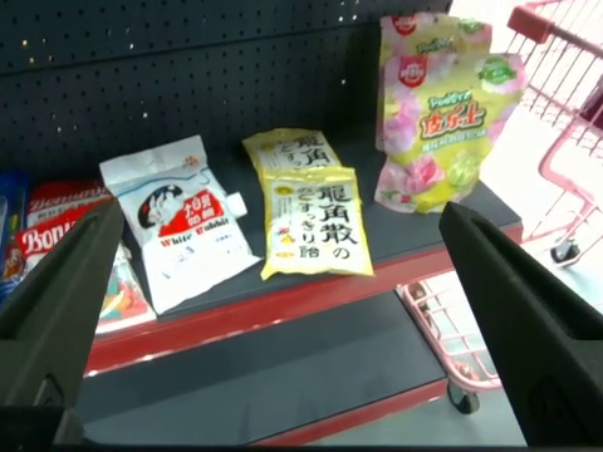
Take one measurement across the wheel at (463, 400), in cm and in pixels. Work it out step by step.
Actual span ~ 6.8 cm
Opposite edges: (447, 393), (478, 407)
Apparent span = sqrt((478 - 447)**2 + (407 - 393)**2) = 34 px
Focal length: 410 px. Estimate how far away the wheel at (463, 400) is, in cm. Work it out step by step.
Distance from the camera = focal length * actual span / apparent span = 410 * 6.8 / 34 = 82.0 cm
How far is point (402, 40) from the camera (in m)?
0.582
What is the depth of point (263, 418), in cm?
76.5
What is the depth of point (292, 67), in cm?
61.1
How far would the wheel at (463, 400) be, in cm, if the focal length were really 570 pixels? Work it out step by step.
Distance from the camera = focal length * actual span / apparent span = 570 * 6.8 / 34 = 114.0 cm
